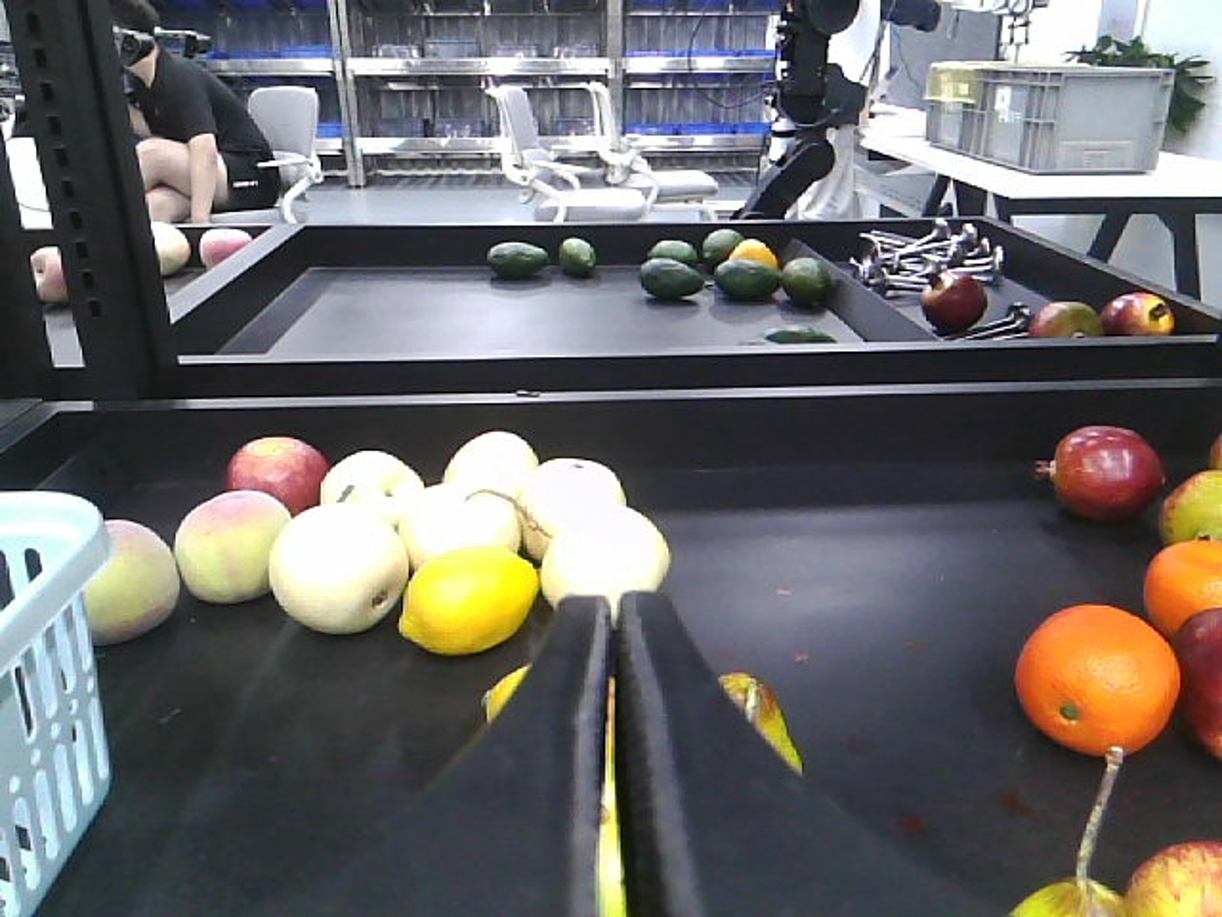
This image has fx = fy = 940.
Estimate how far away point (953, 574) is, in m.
0.686
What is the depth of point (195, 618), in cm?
63.8
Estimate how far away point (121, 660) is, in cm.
59.5
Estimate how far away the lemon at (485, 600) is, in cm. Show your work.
Actual size ≈ 8.0 cm
Opposite edges: (405, 600), (533, 600)
Size in pixels = 533 − 405 = 128 px
Distance from the camera = focal length × actual size ÷ size in pixels = 940 × 8.0 ÷ 128 = 58.8 cm
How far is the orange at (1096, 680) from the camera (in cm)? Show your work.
Actual size ≈ 7.7 cm
Opposite edges: (1066, 743), (1130, 613)
Size in pixels = √((1130 − 1066)² + (743 − 613)²) = 145 px
Distance from the camera = focal length × actual size ÷ size in pixels = 940 × 7.7 ÷ 145 = 49.9 cm
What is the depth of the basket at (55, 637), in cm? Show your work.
Actual size ≈ 17.5 cm
Opposite edges: (55, 493), (55, 879)
Size in pixels = 879 − 493 = 386 px
Distance from the camera = focal length × actual size ÷ size in pixels = 940 × 17.5 ÷ 386 = 42.6 cm
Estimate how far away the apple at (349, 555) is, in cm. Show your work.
Actual size ≈ 8.1 cm
Opposite edges: (291, 615), (385, 520)
Size in pixels = √((385 − 291)² + (615 − 520)²) = 134 px
Distance from the camera = focal length × actual size ÷ size in pixels = 940 × 8.1 ÷ 134 = 56.8 cm
